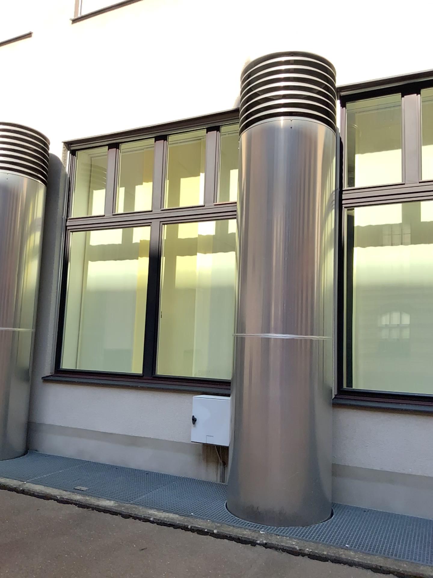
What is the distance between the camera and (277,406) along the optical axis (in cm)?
345

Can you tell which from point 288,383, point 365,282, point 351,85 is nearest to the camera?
point 288,383

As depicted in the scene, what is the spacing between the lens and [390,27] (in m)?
4.27

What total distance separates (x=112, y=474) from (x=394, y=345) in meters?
2.89

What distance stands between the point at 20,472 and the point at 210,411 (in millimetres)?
1803

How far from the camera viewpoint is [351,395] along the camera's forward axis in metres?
4.11

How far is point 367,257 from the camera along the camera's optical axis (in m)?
4.70

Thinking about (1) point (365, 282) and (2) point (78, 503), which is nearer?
(2) point (78, 503)

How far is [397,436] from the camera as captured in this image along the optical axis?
3.86 meters

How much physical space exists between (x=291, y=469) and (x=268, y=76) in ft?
9.85

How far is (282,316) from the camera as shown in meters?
3.52

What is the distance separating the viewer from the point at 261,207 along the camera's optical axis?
143 inches

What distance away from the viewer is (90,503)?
365cm

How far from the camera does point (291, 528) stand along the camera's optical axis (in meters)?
3.30

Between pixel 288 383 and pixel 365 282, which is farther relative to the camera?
pixel 365 282

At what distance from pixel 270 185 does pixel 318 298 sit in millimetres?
920

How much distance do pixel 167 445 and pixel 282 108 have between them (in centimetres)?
324

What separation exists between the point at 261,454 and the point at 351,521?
2.71 ft

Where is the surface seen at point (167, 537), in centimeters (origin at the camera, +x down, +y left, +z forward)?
(162, 33, 313)

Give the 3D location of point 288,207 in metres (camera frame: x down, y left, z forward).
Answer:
(-0.59, -0.53, 3.60)

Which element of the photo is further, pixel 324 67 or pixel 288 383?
pixel 324 67

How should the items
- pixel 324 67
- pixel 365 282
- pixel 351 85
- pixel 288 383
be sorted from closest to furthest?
pixel 288 383
pixel 324 67
pixel 351 85
pixel 365 282

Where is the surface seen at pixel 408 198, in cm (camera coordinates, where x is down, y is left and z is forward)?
(-76, -164, 415)
